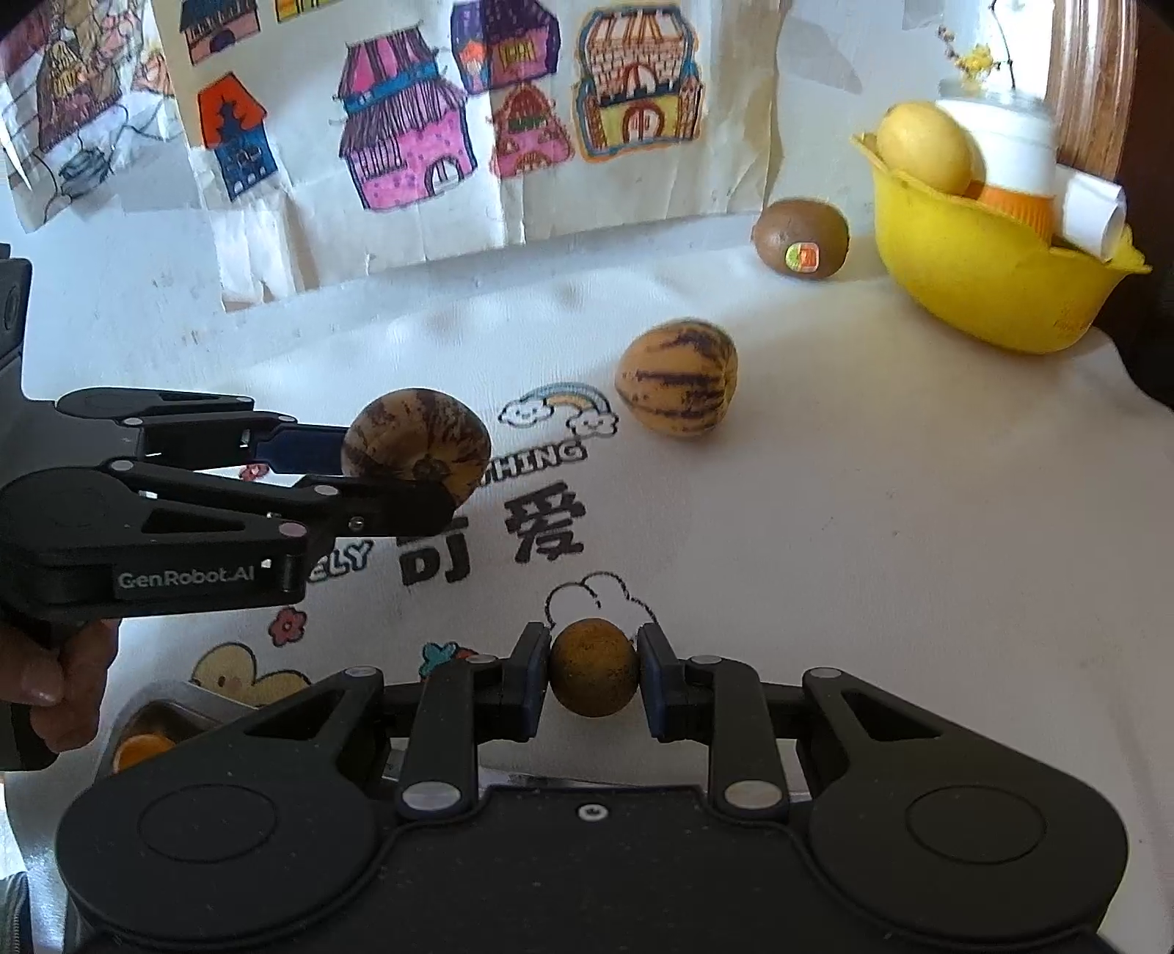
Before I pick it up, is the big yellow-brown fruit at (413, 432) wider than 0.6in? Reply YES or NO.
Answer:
YES
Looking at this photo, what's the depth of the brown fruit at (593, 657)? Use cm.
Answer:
13cm
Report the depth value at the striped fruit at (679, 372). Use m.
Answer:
0.21m
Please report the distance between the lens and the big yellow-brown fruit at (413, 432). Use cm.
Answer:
17cm
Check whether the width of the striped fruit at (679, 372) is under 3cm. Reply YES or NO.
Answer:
NO
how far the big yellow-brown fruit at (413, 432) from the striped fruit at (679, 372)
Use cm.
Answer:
10cm
